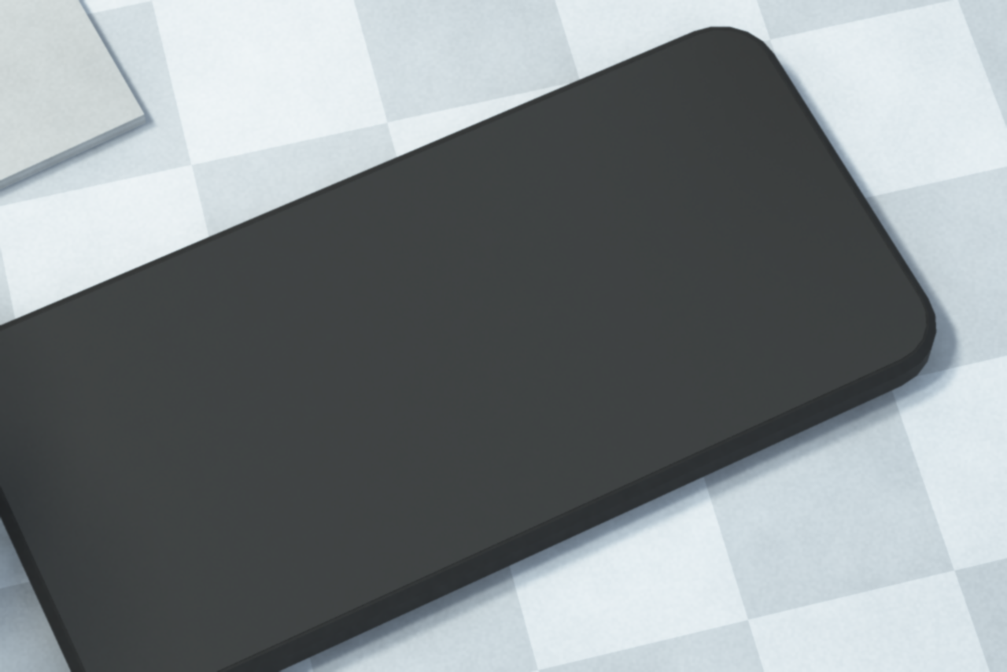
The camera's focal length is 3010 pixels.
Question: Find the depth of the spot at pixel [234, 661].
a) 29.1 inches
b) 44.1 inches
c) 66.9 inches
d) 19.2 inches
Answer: d)

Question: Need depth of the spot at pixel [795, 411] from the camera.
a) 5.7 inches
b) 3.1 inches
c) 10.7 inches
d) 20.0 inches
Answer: d)

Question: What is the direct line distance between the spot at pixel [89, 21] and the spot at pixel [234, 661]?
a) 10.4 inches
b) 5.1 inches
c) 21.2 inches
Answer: b)

